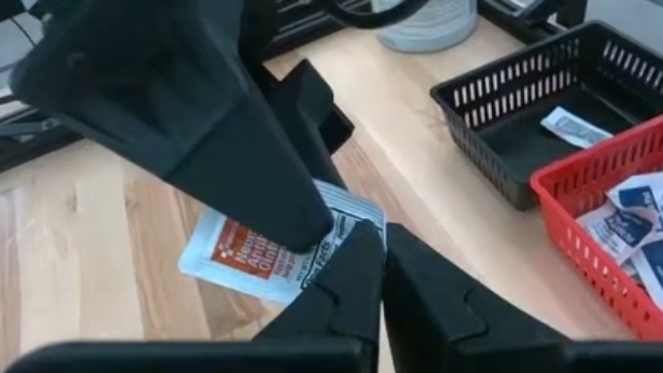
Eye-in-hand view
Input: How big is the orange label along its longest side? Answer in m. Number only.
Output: 0.014
